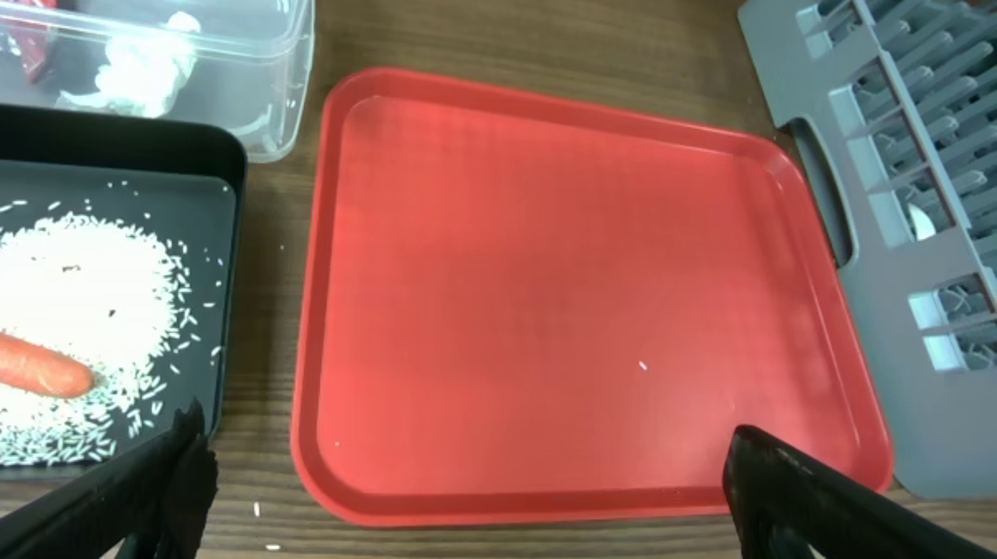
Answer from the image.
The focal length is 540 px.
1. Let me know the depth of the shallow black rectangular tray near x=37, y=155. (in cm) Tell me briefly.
30.1 cm or so.
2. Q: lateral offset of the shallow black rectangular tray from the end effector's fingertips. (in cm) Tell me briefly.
24.6 cm to the left, approximately.
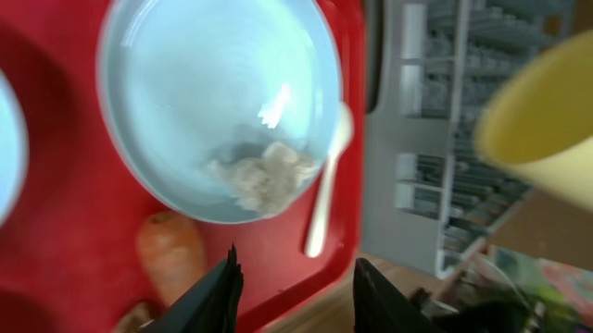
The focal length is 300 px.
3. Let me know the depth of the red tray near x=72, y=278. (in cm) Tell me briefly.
17.3 cm or so.
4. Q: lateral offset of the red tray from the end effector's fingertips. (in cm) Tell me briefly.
12.9 cm to the left, approximately.
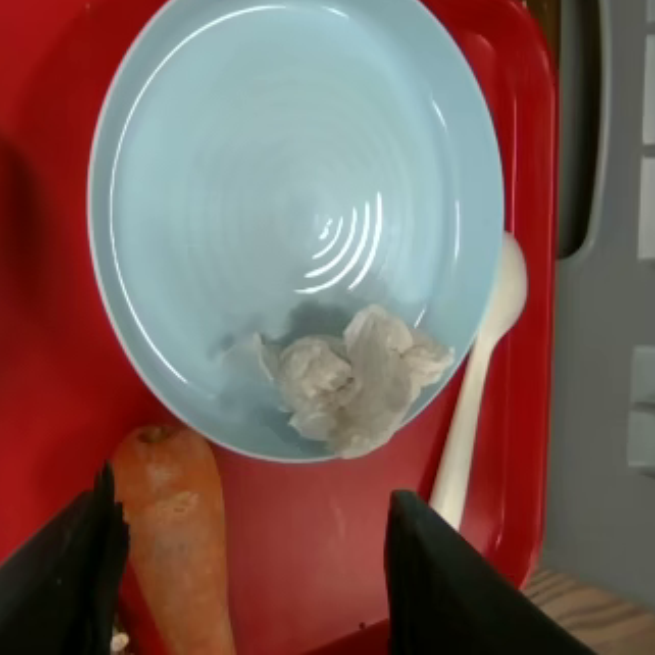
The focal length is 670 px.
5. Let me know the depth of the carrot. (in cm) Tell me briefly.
20.6 cm or so.
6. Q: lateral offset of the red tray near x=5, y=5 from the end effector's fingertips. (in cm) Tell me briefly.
7.6 cm to the left, approximately.
